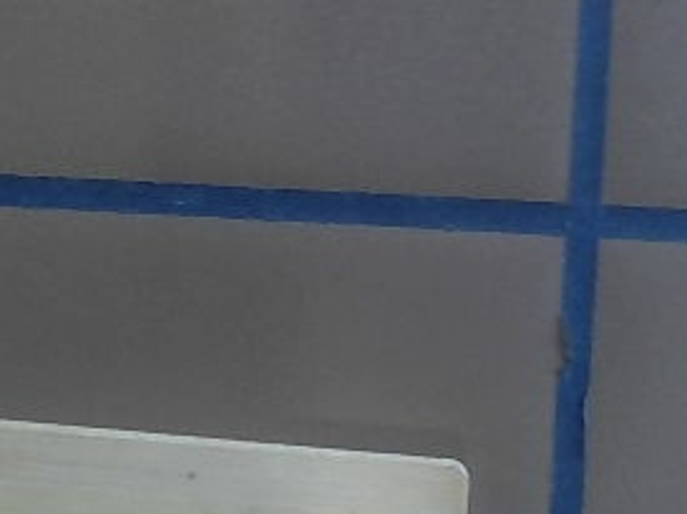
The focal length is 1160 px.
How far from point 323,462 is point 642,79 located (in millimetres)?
151

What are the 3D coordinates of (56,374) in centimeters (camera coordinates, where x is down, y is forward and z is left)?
(3.6, 35.9, 8.9)

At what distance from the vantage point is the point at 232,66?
365 mm

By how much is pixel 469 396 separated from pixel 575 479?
0.041m

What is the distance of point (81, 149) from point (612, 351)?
0.575ft

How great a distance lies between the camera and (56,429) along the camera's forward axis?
1.147ft

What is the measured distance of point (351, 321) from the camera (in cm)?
35.7

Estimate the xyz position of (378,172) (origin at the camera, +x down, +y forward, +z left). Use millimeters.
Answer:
(-26, 361, -11)

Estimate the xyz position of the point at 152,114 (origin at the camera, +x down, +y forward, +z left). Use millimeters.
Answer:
(-44, 365, 60)

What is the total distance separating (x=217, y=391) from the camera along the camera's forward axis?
0.356 m

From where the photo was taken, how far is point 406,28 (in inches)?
14.33

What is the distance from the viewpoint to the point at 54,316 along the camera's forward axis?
36.1 centimetres

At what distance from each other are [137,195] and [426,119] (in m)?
0.093

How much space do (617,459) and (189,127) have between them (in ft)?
0.545

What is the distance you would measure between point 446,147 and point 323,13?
56 millimetres

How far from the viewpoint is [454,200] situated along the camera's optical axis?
359 mm

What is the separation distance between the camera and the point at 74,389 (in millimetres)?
358

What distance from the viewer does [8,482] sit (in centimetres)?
34.8
